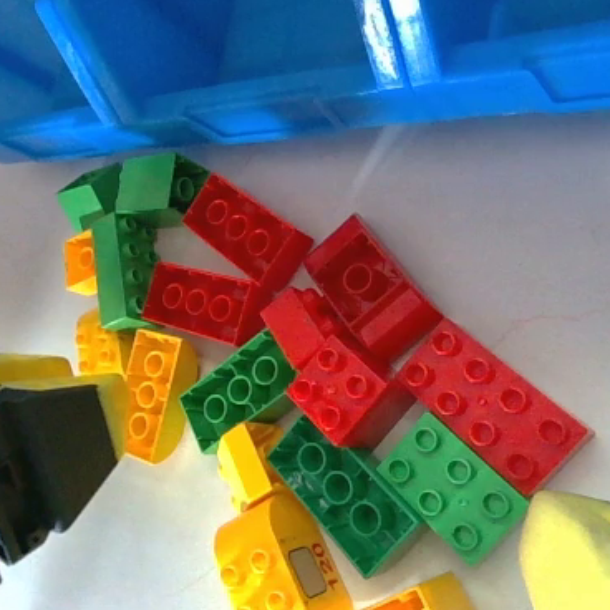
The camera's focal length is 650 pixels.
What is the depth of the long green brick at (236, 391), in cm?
30.5
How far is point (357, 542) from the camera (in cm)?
25.6
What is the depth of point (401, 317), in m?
0.26
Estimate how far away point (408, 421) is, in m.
0.27
